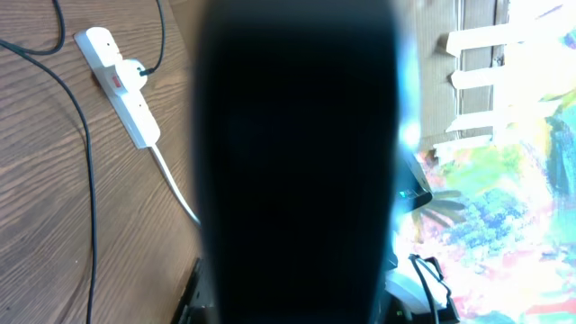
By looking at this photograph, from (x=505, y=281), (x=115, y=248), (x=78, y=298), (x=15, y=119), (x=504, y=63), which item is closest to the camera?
(x=15, y=119)

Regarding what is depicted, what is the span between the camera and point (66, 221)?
371mm

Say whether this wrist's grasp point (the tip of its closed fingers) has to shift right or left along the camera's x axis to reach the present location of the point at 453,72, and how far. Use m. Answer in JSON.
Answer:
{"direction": "right", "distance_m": 0.475}

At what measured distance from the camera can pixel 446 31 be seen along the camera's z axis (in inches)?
30.89

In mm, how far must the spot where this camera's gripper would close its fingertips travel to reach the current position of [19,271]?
366

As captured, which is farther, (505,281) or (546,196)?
(505,281)

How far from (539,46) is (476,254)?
31.69 inches

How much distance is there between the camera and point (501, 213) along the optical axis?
3.557ft

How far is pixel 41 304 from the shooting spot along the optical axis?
32.4 centimetres

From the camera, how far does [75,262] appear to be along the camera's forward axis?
0.37 metres

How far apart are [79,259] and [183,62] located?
569 millimetres

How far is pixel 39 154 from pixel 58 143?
0.03 m

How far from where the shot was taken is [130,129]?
20.34 inches

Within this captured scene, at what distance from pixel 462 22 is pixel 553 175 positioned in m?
0.65

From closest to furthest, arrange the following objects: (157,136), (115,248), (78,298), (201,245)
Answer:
(78,298) → (115,248) → (157,136) → (201,245)

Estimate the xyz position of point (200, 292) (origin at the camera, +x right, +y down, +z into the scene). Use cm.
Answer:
(-18.0, 26.4, 59.4)

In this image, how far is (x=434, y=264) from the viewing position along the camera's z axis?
460 mm

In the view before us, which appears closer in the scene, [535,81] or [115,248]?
[115,248]

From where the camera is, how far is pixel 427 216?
110.1 cm

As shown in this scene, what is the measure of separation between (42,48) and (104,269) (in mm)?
314

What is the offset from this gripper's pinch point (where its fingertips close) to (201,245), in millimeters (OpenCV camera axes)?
(-203, 158, 584)

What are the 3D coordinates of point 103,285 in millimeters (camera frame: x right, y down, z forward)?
(-260, 172, 405)

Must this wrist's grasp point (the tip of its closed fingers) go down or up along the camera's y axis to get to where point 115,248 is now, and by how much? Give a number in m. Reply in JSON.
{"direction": "down", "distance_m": 0.097}

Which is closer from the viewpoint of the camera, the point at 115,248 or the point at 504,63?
the point at 115,248

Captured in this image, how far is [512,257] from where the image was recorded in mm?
1189

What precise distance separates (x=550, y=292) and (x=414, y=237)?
27.96 inches

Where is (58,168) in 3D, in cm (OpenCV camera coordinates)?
(-29.8, 0.8, 37.4)
